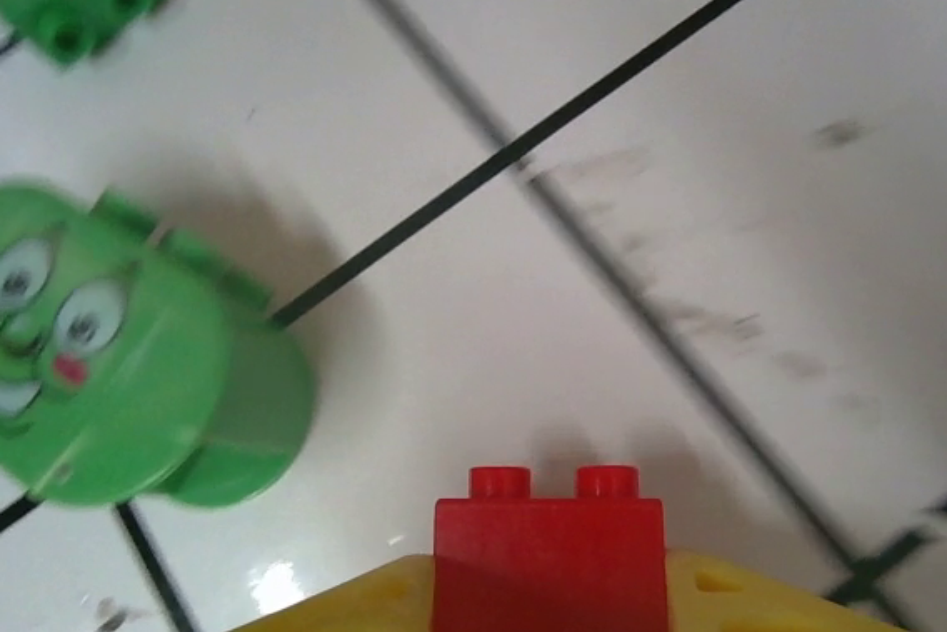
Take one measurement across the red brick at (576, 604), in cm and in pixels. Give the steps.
True size ≈ 2.8 cm
Edge pixels: (434, 604), (667, 604)
Apparent size = 667 - 434 = 233 px
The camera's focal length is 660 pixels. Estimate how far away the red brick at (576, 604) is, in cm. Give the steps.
Distance from the camera = focal length × true size / apparent size = 660 × 2.8 / 233 = 7.9 cm
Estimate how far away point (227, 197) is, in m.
0.137
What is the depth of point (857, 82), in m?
0.128
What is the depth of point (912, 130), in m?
0.124
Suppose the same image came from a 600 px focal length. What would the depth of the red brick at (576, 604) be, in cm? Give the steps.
Distance from the camera = focal length × true size / apparent size = 600 × 2.8 / 233 = 7.2 cm
